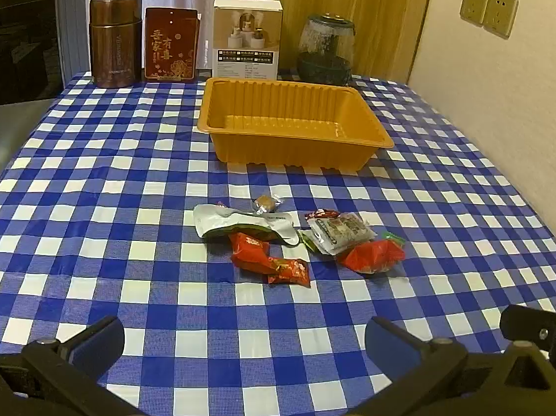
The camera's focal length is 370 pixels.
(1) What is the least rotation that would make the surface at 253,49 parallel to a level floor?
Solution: 86 deg.
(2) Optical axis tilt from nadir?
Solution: 51 deg.
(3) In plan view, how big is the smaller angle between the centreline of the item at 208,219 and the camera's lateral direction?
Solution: 11 deg.
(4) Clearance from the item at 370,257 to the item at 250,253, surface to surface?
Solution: 0.08 m.
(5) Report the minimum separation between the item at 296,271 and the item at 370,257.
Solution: 0.04 m.
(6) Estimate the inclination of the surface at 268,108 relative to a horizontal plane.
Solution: 75 deg.
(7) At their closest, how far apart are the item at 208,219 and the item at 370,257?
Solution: 0.05 m.
